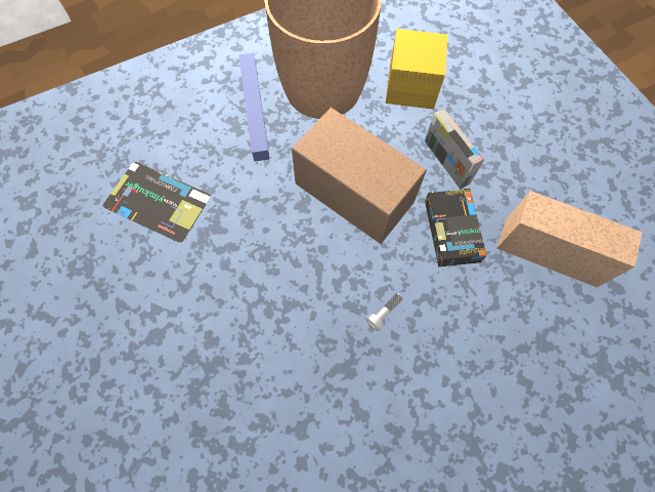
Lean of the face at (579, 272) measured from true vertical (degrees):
0
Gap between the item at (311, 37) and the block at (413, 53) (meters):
0.019
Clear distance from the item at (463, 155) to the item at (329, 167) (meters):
0.046
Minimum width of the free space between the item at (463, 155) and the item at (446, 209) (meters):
0.008
